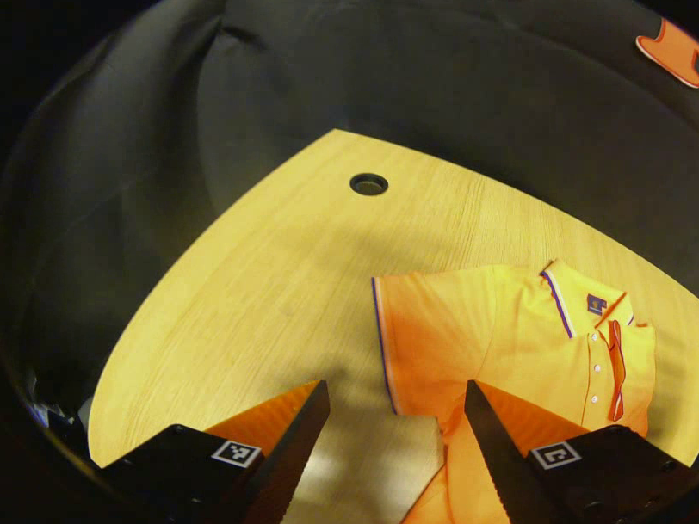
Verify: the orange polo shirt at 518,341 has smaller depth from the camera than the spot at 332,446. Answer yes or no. No.
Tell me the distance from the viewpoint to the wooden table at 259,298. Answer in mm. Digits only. 280
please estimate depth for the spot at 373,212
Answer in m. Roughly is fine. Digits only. 0.37
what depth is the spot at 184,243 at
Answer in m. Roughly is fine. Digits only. 0.64
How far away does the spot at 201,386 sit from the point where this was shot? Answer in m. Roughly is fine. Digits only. 0.21
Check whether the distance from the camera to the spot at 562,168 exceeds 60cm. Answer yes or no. No.
